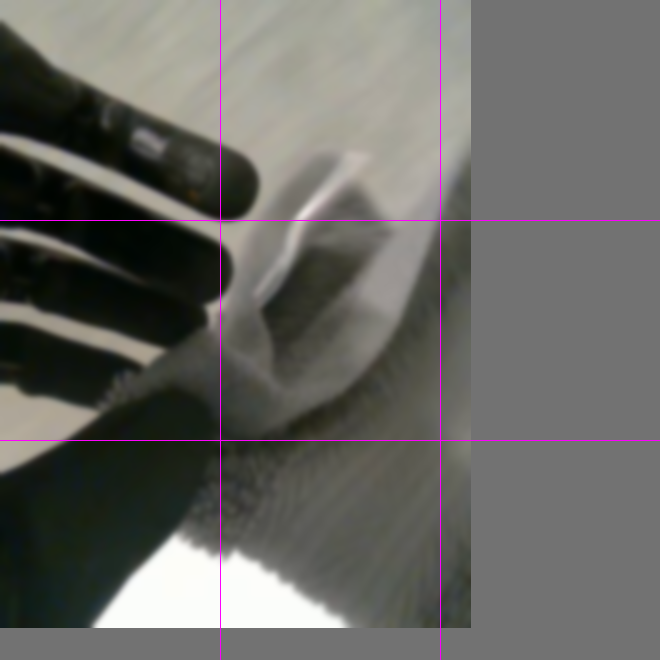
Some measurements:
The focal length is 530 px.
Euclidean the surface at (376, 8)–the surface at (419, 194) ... 20.9 centimeters
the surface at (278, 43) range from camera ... 58.7 centimeters
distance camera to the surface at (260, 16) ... 57.9 centimeters
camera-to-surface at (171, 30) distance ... 57.0 centimeters
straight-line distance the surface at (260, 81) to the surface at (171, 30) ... 10.6 centimeters
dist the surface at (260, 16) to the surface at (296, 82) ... 7.6 centimeters
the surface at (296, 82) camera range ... 59.9 centimeters
